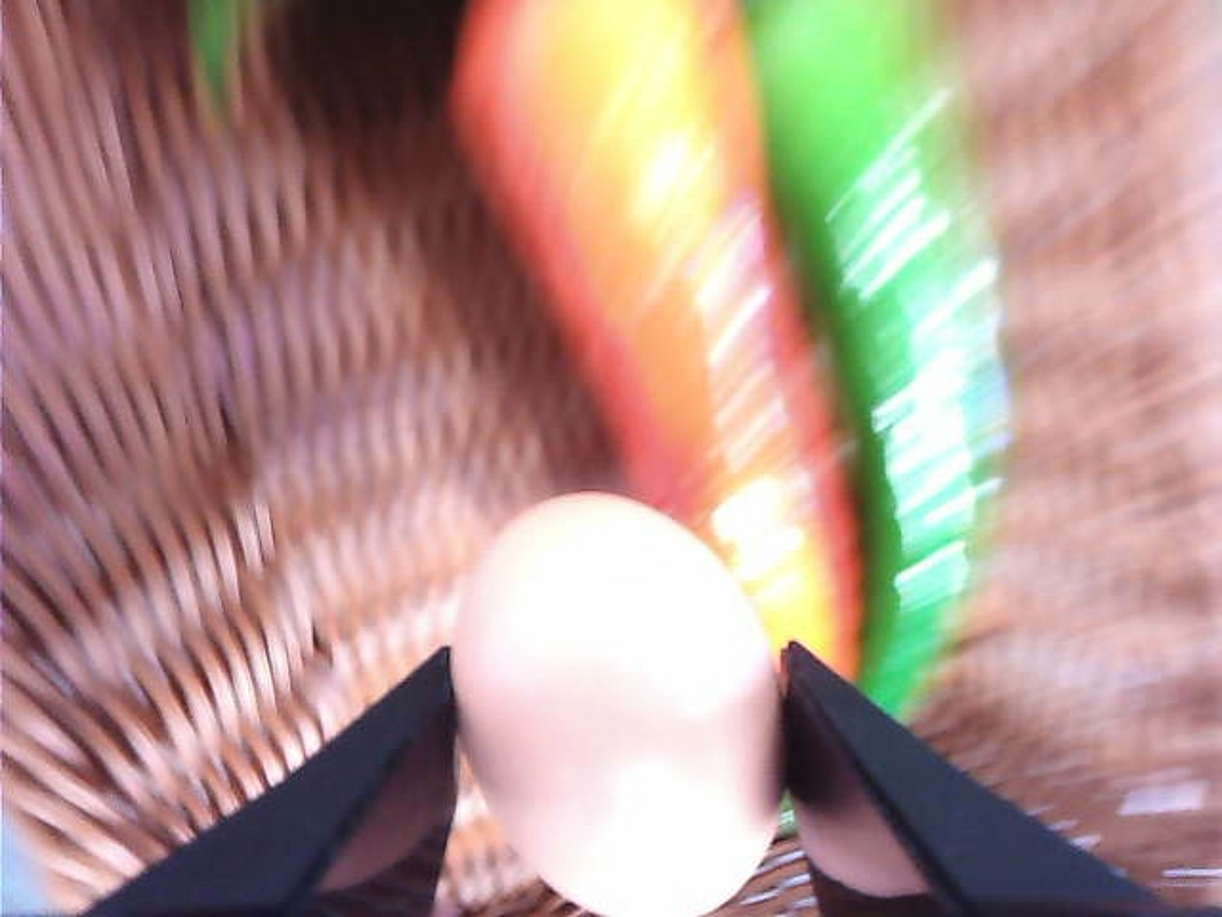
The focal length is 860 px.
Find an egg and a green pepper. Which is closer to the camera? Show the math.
Egg: at (617, 692), depth ≈ 10.1 cm
Green pepper: at (867, 151), depth ≈ 14.8 cm
Compare the depths: 10.1 < 14.8
Closer to the camera: egg
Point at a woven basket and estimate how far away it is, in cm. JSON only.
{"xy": [291, 386], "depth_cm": 16.7}
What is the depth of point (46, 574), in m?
0.16
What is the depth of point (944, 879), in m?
0.07
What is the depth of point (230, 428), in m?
0.17
